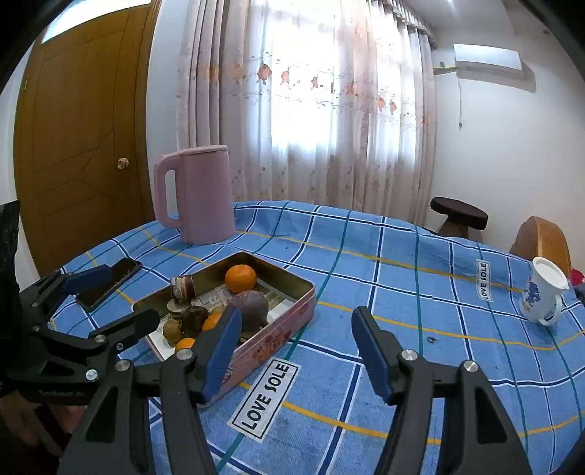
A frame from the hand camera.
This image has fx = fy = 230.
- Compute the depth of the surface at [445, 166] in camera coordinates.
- Approx. 192.8 centimetres.
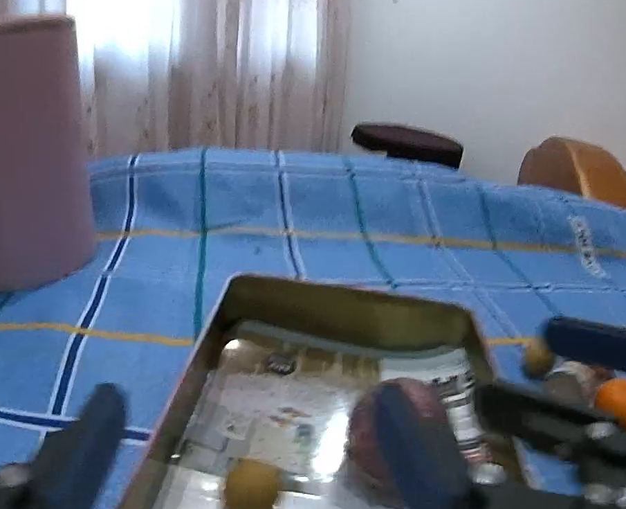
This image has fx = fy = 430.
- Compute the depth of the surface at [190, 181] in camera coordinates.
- Approx. 40.8 centimetres.
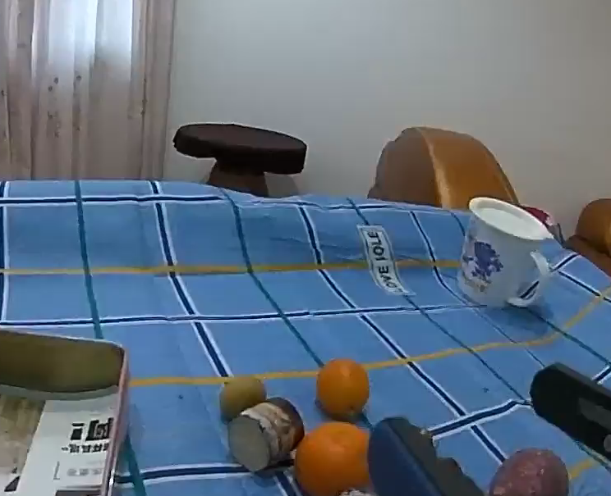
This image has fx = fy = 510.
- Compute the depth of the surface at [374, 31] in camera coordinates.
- Approx. 243.0 centimetres.
